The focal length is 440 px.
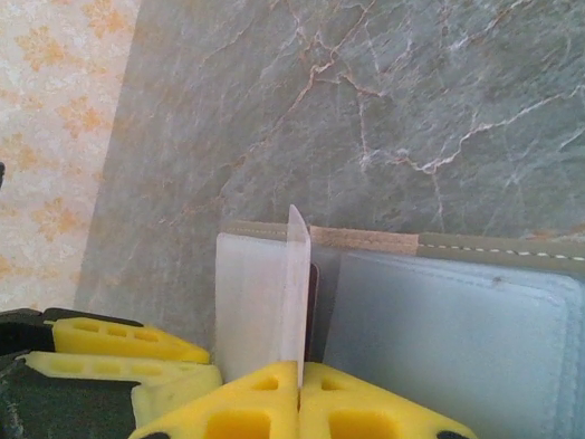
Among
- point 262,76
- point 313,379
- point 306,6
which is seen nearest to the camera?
point 313,379

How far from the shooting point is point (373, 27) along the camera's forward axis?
0.141m

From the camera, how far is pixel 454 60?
110 millimetres

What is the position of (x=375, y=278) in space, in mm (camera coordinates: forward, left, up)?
(115, -22, -16)

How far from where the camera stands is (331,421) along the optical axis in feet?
0.227

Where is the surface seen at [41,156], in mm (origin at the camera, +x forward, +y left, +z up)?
(575, 329, 82)

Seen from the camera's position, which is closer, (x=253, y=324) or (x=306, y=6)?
(x=253, y=324)

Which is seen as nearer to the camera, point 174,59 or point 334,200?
point 334,200

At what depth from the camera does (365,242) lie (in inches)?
4.88

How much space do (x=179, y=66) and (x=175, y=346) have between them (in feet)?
0.773

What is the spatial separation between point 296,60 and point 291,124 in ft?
0.095

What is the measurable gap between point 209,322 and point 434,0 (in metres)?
0.155

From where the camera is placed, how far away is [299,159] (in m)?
0.163

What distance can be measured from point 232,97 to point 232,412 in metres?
0.186

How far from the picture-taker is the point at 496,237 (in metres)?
0.091

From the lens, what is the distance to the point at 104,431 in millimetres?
123

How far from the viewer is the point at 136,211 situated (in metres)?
0.355
